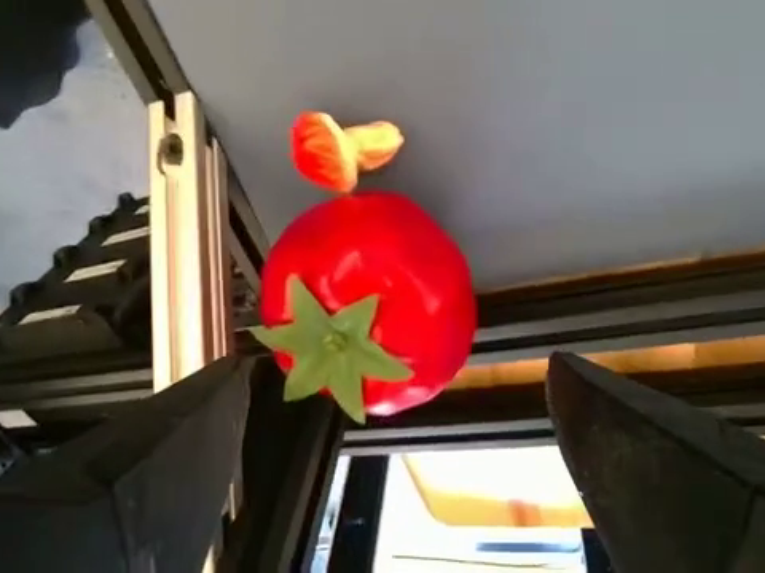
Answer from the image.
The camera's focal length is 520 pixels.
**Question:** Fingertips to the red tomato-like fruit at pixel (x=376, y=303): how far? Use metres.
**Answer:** 0.038 m

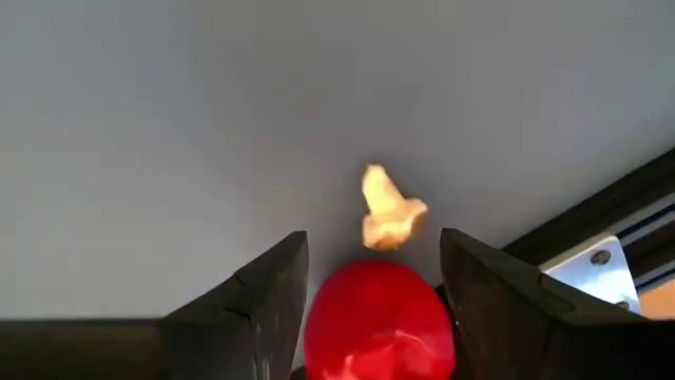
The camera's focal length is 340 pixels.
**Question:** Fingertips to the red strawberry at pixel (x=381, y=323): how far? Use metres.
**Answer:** 0.035 m

